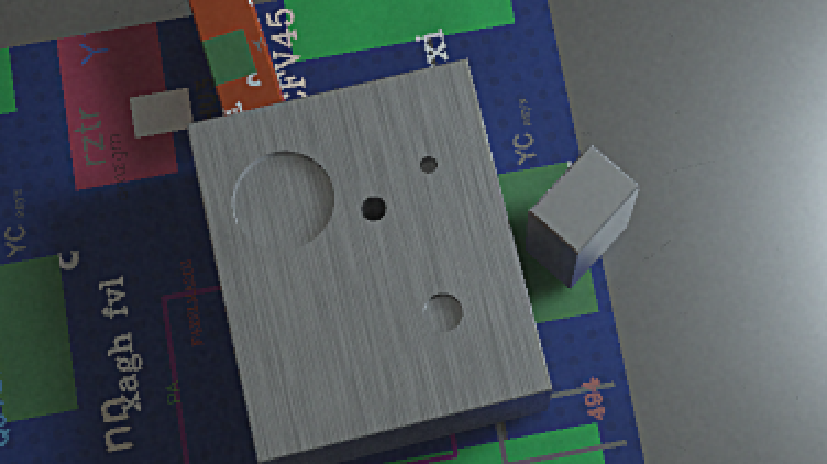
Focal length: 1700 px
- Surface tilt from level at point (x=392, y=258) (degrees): 0°
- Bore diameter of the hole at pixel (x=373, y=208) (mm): 9 mm
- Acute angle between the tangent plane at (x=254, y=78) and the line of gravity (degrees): 90°
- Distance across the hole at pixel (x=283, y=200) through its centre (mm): 36 mm
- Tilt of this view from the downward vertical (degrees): 14°
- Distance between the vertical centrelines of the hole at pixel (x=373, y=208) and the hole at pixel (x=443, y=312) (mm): 45 mm
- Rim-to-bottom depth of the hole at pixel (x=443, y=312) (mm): 5 mm
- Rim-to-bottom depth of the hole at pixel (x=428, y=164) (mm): 6 mm
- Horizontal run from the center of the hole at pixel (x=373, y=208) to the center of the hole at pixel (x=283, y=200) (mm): 32 mm
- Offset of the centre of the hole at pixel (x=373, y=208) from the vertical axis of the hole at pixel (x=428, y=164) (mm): 25 mm
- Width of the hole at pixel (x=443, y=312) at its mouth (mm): 14 mm
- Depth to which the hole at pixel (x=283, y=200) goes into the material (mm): 5 mm
